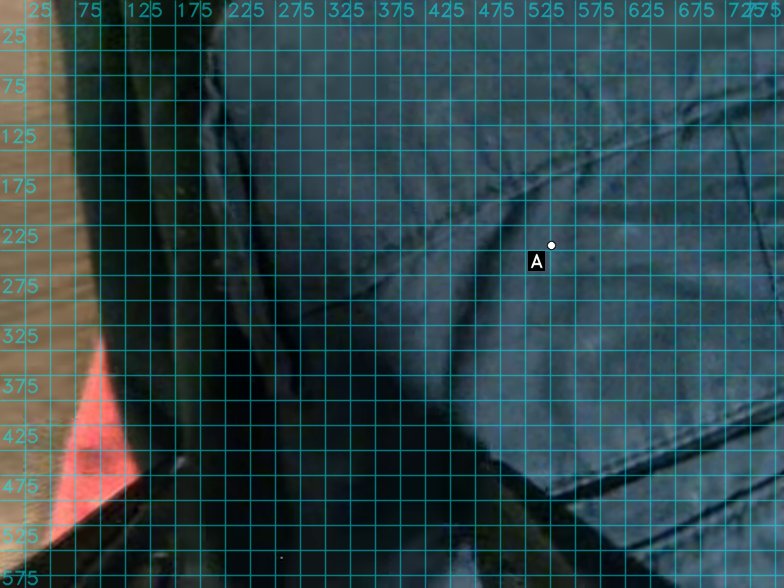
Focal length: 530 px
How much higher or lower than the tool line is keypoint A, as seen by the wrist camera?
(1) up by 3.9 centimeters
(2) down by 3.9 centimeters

1

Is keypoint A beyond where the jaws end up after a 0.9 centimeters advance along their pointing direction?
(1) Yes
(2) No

1

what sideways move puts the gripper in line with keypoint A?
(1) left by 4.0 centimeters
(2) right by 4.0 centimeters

2

